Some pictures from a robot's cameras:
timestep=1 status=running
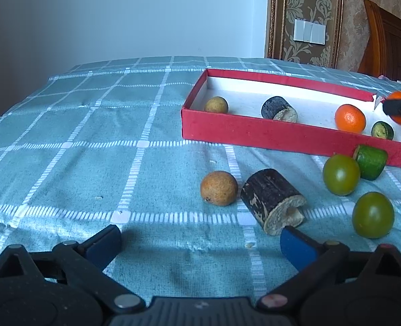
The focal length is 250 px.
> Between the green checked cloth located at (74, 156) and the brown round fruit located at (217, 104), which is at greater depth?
brown round fruit
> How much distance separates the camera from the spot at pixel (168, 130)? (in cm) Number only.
28.5
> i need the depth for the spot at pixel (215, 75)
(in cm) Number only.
39.7
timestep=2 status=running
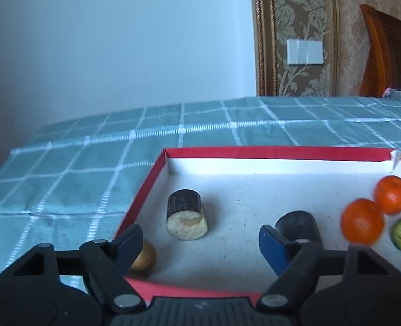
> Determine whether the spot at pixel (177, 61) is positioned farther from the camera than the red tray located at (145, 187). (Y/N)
Y
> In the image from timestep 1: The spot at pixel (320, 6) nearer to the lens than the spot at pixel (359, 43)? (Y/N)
Y
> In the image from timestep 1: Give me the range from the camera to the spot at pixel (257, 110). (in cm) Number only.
33.2
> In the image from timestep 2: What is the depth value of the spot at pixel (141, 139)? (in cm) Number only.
42.9
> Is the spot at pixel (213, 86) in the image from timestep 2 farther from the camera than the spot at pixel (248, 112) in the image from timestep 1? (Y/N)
Y
